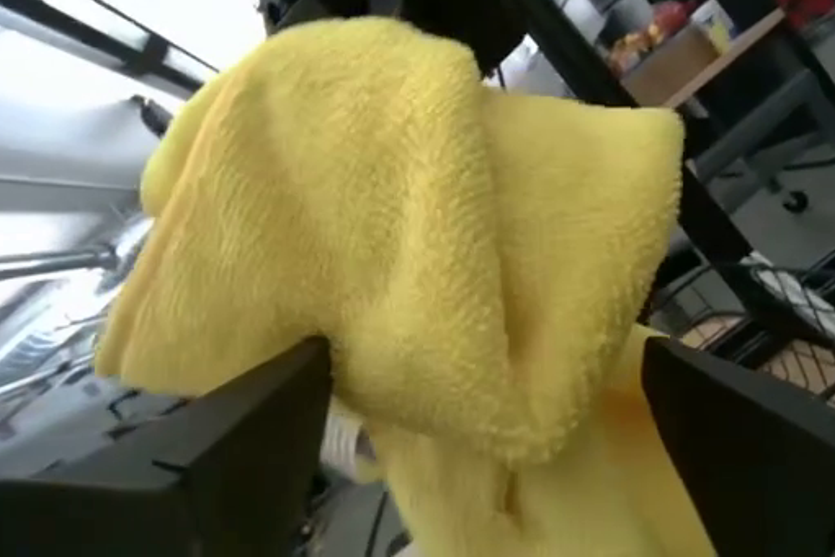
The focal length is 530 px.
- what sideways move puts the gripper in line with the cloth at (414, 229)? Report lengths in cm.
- left: 1.7cm
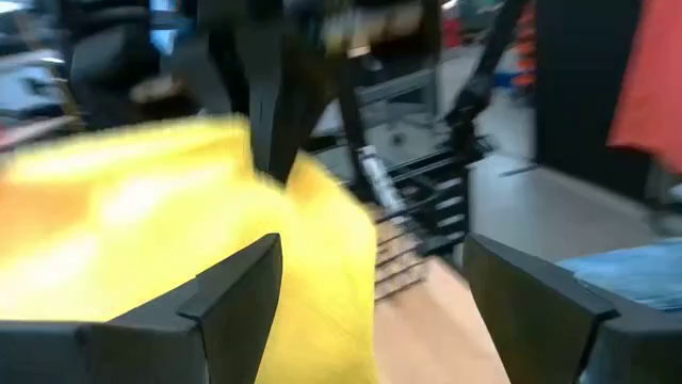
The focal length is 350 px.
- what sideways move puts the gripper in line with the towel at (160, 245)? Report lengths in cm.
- left: 7.1cm
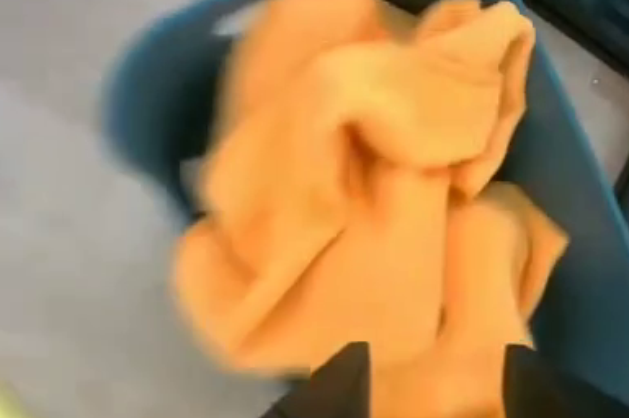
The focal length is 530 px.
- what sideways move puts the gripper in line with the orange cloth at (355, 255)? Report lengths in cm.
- left: 2.3cm
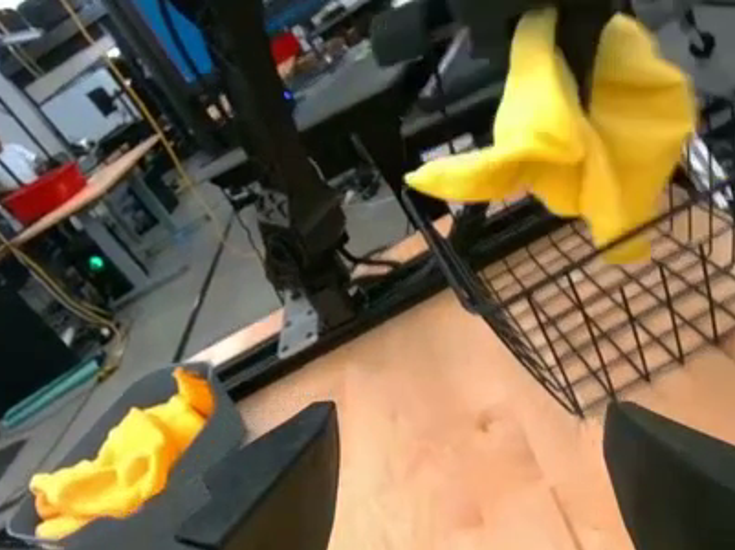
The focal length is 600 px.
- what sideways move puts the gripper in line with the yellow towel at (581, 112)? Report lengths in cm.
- right: 7.3cm
